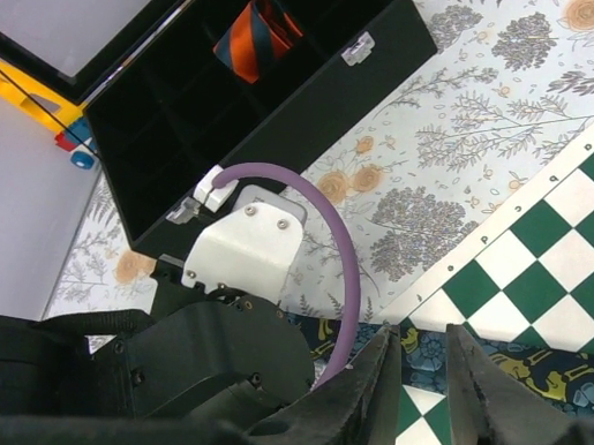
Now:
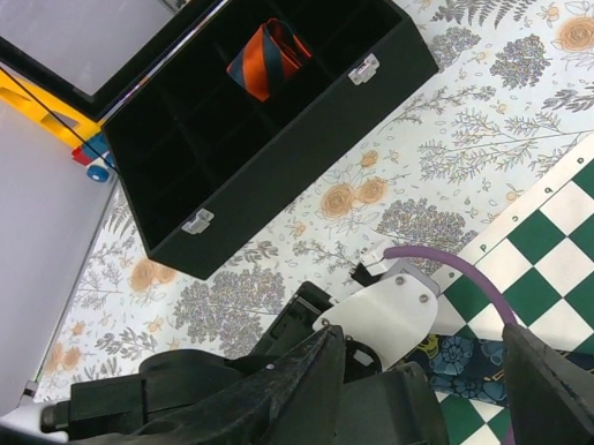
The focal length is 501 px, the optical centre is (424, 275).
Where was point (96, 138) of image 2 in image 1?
[79, 123]
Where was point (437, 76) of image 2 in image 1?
[436, 57]
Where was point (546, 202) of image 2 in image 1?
[551, 191]
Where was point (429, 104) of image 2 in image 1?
[428, 87]
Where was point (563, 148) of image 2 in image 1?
[569, 133]
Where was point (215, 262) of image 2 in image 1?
hidden
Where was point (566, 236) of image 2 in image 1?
[573, 228]
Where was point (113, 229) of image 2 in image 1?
[98, 219]
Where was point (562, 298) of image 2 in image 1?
[568, 293]
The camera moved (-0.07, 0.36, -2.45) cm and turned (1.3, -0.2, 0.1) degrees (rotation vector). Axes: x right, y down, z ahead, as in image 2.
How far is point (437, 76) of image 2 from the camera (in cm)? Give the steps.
Same point in image 1: (436, 57)
Lens distortion: small
Without the rotation = (436, 57) rotated by (-1.3, 0.2, -0.1) degrees = (437, 70)
Shift in y = 70 - 76 = -6 px, too small to triangulate
Depth by eye ≈ 52.5 cm
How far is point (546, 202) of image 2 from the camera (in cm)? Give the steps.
Same point in image 1: (551, 191)
Lens distortion: small
Without the rotation = (551, 191) rotated by (-1.3, 0.2, -0.1) degrees = (552, 202)
Shift in x = 552 - 546 = 6 px, too small to triangulate
Depth by eye ≈ 43.2 cm
